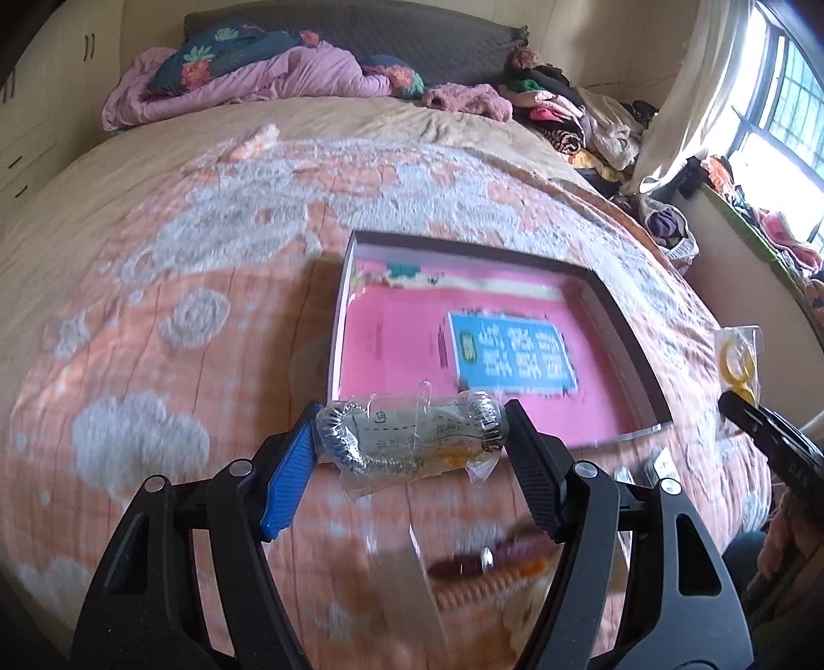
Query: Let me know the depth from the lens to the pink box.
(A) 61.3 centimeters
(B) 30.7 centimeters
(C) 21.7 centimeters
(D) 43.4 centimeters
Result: B
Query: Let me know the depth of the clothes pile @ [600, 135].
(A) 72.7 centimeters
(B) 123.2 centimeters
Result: B
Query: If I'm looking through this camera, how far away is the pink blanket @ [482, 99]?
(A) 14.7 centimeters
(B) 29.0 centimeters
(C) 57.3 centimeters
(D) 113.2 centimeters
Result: D
